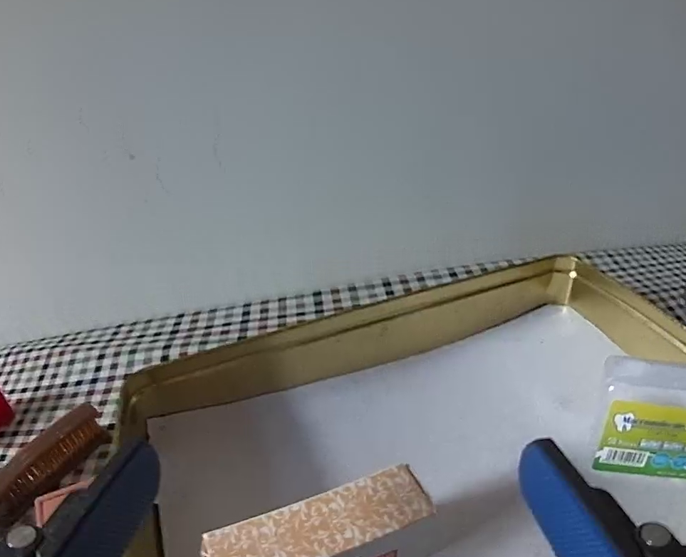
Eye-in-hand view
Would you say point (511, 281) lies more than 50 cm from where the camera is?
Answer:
no
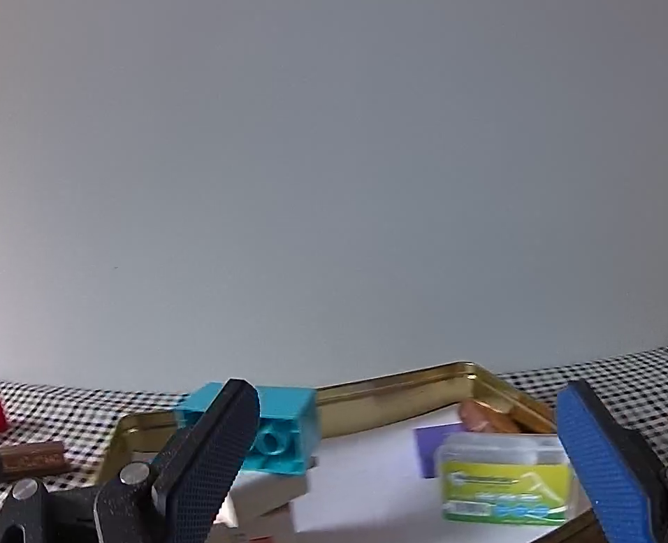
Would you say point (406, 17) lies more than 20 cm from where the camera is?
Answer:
yes
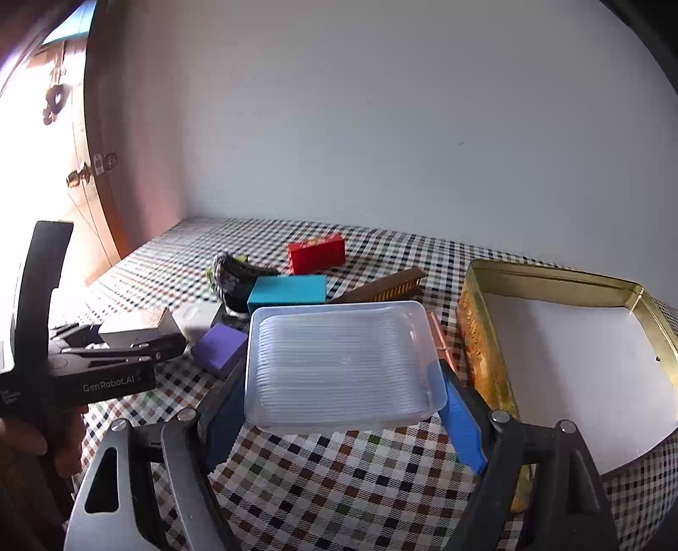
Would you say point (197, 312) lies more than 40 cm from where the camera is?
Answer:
no
